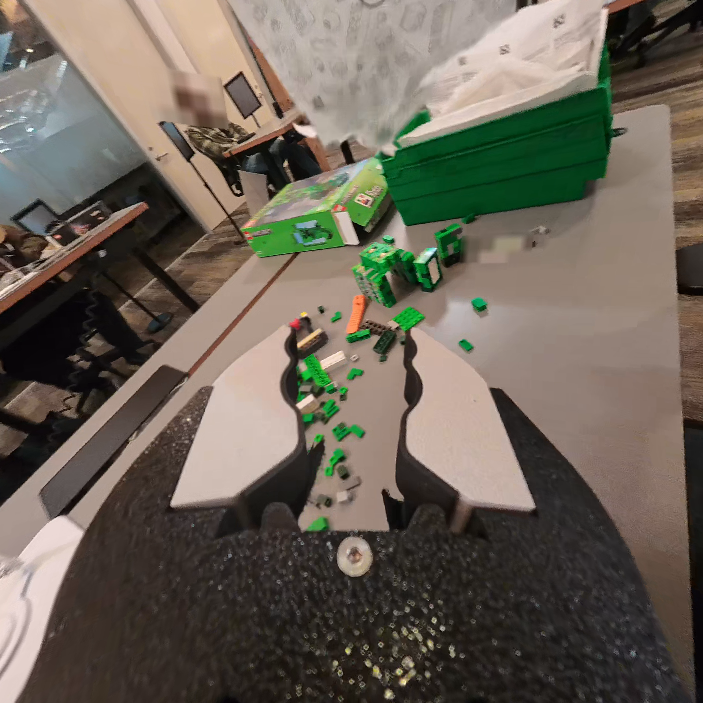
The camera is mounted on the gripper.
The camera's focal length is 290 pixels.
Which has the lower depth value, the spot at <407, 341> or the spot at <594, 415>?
the spot at <407, 341>
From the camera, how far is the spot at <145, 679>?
3.8 cm
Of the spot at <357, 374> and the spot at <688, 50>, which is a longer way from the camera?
the spot at <688, 50>
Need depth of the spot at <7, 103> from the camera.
250.6 cm
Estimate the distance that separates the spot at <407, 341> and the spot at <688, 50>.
364.0 cm
